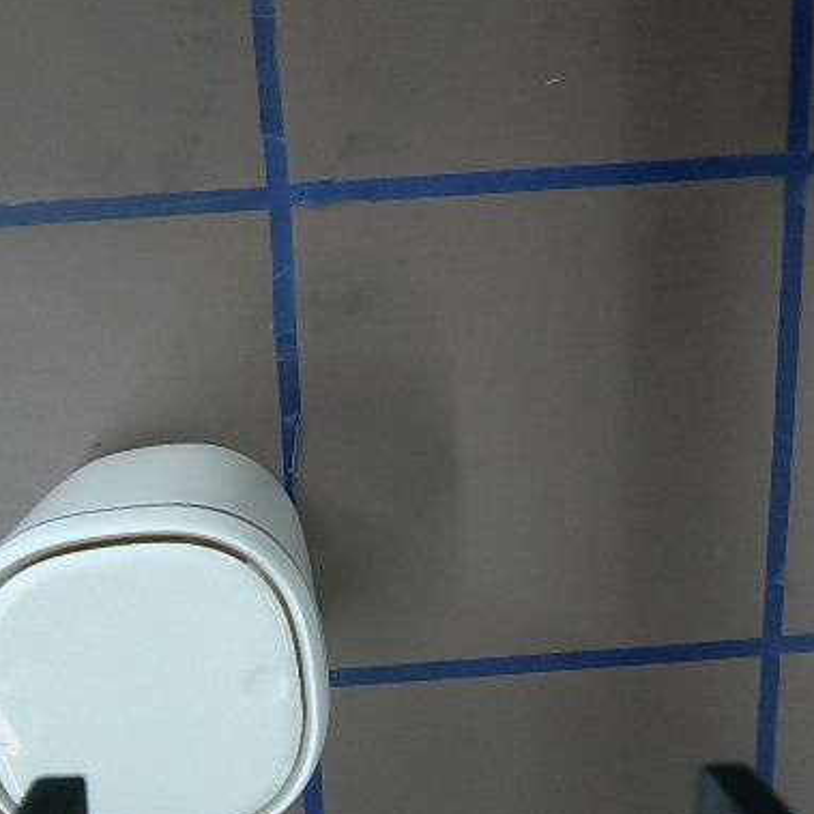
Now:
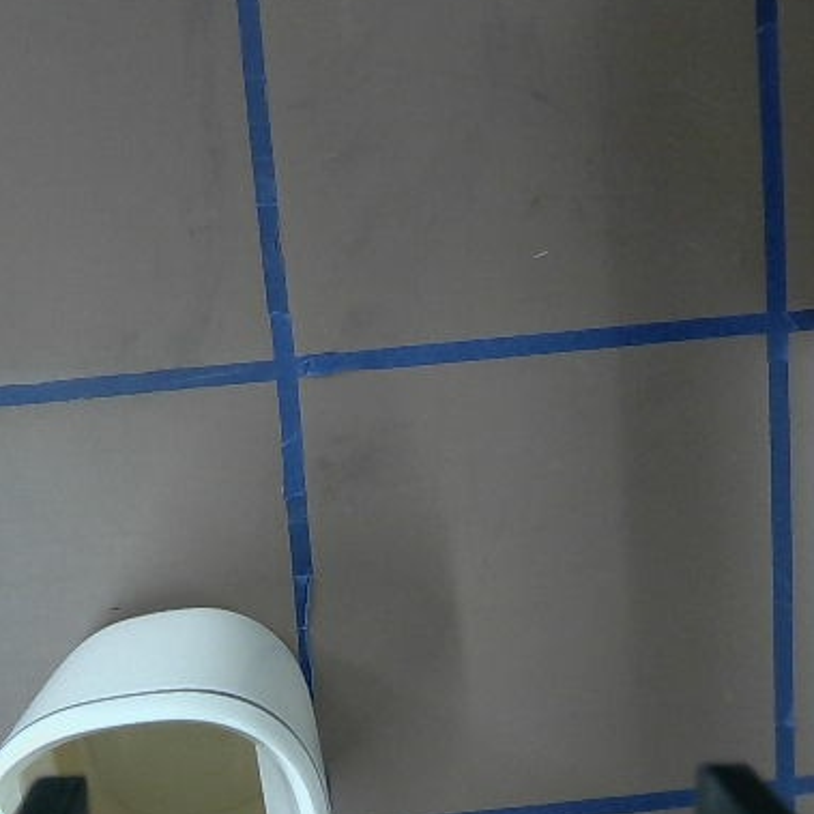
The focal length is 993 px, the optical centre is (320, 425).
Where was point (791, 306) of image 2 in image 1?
[813, 146]
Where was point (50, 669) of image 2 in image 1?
[31, 504]
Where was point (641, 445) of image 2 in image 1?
[646, 290]
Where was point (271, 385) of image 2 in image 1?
[263, 214]
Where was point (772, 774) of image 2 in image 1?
[758, 633]
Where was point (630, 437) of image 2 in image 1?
[636, 281]
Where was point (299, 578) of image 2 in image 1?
[287, 419]
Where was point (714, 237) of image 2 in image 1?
[736, 68]
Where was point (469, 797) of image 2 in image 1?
[453, 646]
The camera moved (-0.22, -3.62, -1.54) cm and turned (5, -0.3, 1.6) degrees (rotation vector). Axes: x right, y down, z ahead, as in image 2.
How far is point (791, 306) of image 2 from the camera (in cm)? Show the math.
Match in image 1: (813, 146)
Lens distortion: small
Corrected for the turn = (813, 146) rotated by (-5, 0.3, -1.6) degrees = (802, 224)
Shift in y = 224 − 306 = -82 px
Pixels from centre = 224 − 425 = -201 px
Depth = (focal length × move down − pixels from centre × move ahead) ÷ shift = (993 × (-3.62) − (-201) × (-1.54)) ÷ (-82) = (-3594.66 − 309.54) ÷ (-82) = -3904.2 ÷ (-82) = 47.6 cm
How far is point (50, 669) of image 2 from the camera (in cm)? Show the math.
Match in image 1: (31, 504)
Lens distortion: small
Corrected for the turn = (31, 504) rotated by (-5, 0.3, -1.6) degrees = (37, 600)
Shift in y = 600 − 669 = -69 px
Pixels from centre = 600 − 425 = 175 px
Depth = (focal length × move down − pixels from centre × move ahead) ÷ shift = (993 × (-3.62) − 175 × (-1.54)) ÷ (-69) = (-3594.66 − (-269.5)) ÷ (-69) = -3325.16 ÷ (-69) = 48.2 cm
